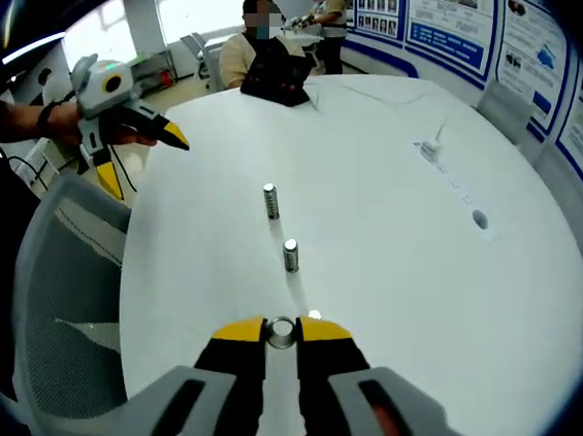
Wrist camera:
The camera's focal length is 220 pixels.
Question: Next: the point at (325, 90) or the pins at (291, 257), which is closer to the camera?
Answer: The pins at (291, 257).

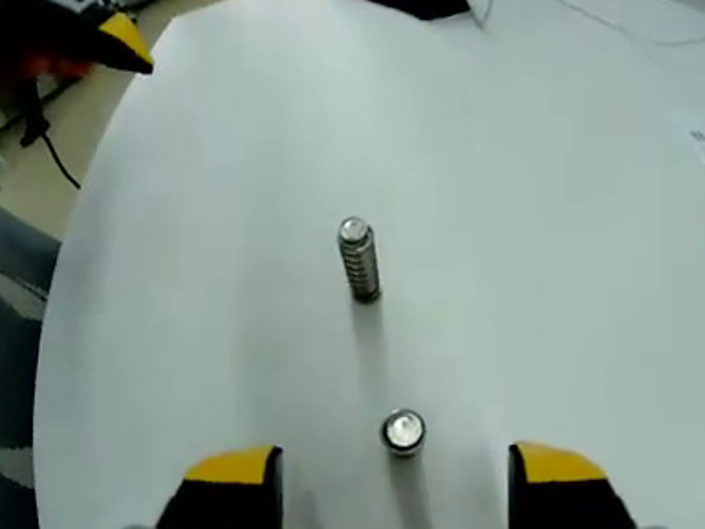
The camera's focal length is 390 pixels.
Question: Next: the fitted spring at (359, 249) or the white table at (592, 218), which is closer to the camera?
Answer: The fitted spring.

